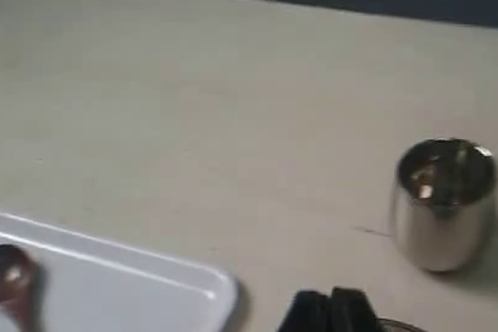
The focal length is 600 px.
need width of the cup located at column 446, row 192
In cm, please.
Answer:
around 6.8 centimeters
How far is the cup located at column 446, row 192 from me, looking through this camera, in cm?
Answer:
around 41.0 centimeters
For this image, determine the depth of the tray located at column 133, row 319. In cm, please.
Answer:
around 41.6 centimeters
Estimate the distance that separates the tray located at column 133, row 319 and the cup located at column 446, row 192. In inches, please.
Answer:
around 9.1 inches
